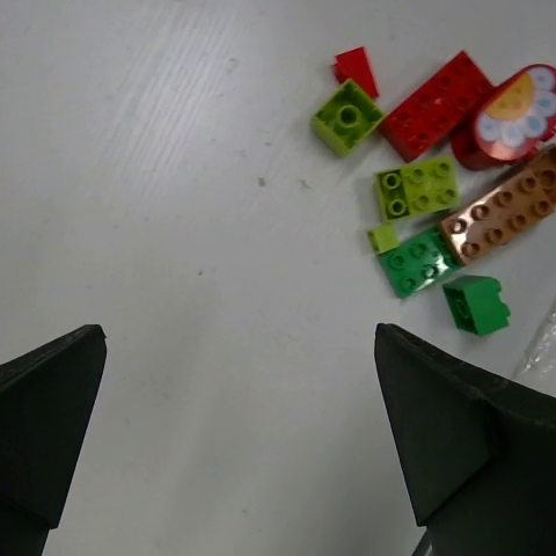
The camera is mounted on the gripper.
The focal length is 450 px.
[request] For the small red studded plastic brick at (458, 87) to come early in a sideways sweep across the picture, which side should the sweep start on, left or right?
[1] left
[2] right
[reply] 2
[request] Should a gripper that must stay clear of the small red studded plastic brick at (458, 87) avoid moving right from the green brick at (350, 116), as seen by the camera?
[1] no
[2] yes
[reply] 2
